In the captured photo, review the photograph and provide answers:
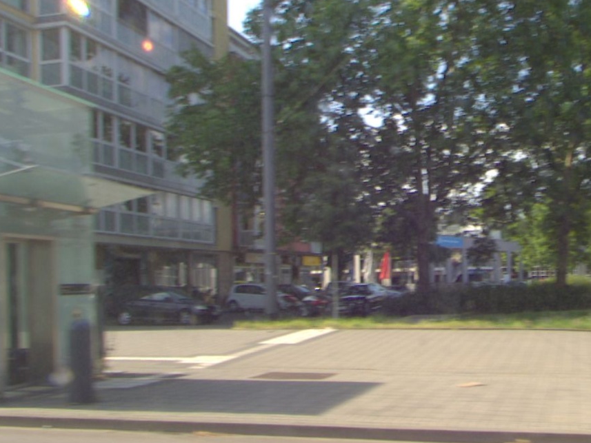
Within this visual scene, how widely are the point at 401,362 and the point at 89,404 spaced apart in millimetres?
5831

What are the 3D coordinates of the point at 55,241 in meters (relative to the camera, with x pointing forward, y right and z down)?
(11.67, -3.80, 0.34)

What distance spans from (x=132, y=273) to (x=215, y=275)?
7.75 m

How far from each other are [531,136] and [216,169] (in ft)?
45.2

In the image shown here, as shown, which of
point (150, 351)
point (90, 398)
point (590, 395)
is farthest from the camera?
point (150, 351)

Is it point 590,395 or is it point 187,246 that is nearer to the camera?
point 590,395

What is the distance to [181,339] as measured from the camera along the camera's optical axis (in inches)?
698

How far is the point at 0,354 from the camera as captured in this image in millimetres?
12073

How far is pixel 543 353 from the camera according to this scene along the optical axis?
12.8m

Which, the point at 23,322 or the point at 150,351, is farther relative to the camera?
the point at 150,351

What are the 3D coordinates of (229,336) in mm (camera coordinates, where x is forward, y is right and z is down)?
(18056, -1671, 2906)

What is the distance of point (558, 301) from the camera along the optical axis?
30083 mm

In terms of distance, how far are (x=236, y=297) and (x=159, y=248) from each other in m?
4.72

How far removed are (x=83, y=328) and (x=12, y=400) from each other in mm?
3452

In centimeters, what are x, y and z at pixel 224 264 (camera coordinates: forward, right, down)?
(4316, -425, 264)

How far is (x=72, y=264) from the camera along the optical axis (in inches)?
471

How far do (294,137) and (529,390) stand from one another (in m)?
17.0

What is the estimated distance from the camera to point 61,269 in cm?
1176

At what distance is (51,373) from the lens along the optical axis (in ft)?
29.7

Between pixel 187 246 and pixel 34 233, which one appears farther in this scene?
pixel 187 246

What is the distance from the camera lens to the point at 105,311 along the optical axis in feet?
90.9

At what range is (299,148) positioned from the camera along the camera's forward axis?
25048mm

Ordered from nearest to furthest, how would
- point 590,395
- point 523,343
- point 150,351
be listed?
1. point 590,395
2. point 523,343
3. point 150,351
